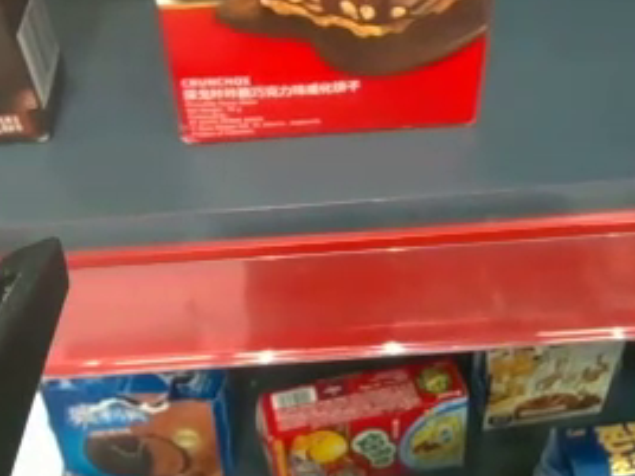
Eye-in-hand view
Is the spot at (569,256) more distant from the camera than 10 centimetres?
yes
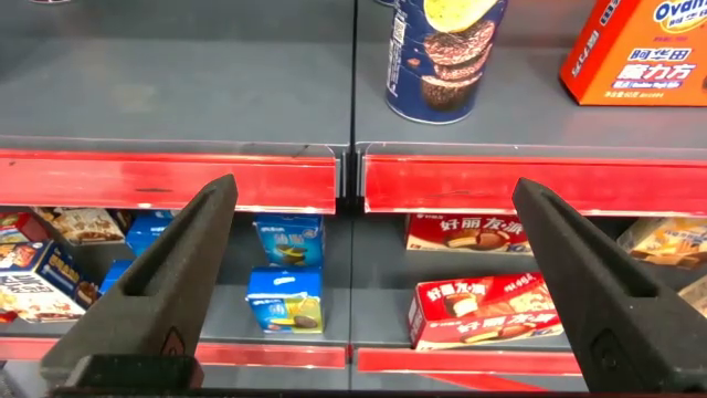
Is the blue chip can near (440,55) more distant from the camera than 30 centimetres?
no
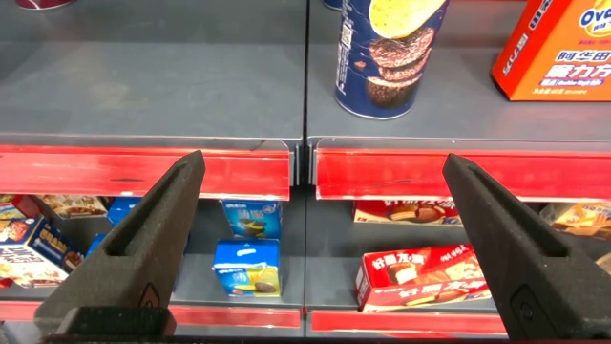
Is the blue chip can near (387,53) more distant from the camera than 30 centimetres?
no
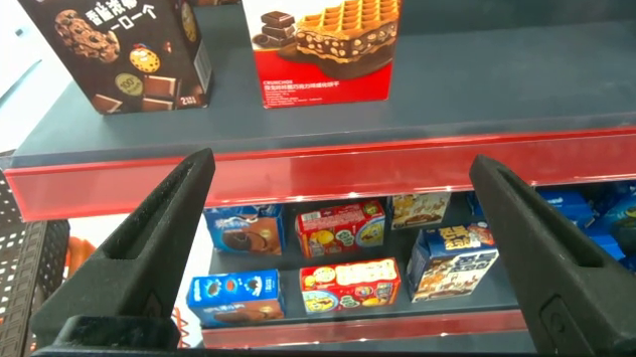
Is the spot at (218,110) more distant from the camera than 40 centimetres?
no
